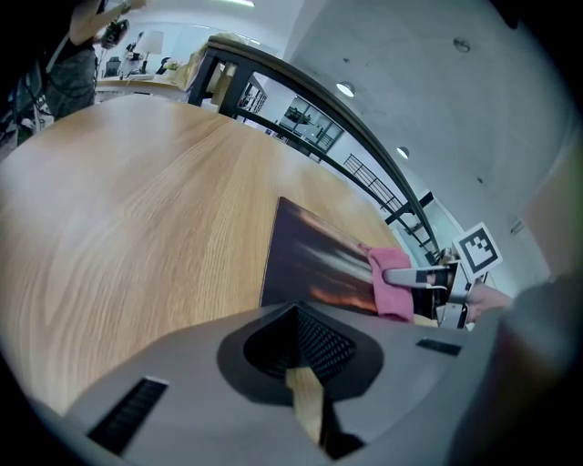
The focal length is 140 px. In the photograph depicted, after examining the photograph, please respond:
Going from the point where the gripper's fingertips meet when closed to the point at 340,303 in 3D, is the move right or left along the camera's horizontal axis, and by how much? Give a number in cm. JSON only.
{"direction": "right", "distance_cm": 4.7}

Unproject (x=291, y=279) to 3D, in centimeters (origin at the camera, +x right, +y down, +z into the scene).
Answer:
(0.1, 4.4, 12.4)

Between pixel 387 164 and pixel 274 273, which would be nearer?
pixel 274 273

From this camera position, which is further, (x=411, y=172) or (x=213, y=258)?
(x=411, y=172)

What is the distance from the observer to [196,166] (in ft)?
0.46

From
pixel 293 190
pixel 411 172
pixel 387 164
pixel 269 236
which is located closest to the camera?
pixel 269 236

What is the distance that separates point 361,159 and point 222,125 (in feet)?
23.14

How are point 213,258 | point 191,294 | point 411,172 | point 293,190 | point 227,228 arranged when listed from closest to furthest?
point 191,294
point 213,258
point 227,228
point 293,190
point 411,172

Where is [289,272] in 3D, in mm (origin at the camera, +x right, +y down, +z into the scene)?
(-1, 38, 128)

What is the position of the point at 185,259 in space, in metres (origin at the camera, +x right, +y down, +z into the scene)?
(-0.074, 0.019, 0.082)

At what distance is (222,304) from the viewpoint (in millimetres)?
80

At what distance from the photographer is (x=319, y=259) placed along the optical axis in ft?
0.53

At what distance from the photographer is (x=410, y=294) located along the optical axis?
0.554ft

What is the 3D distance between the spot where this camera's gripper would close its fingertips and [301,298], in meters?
0.008

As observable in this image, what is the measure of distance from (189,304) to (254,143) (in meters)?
0.34

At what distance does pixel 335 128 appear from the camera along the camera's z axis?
16.654 feet

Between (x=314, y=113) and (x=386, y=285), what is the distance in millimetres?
6748

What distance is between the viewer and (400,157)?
3981mm

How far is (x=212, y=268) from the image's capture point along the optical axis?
9.1cm

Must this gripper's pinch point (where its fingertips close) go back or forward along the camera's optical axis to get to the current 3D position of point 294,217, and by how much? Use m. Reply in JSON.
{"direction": "forward", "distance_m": 0.079}

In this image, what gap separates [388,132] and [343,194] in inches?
240.07

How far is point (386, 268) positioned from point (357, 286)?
78 mm

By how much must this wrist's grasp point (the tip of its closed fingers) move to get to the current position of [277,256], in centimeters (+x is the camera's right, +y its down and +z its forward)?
(-2.1, -3.0, 2.2)

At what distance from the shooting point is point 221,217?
0.12 metres

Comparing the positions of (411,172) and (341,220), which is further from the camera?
(411,172)

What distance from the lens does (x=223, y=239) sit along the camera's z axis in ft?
0.36

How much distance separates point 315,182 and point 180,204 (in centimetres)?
30.9
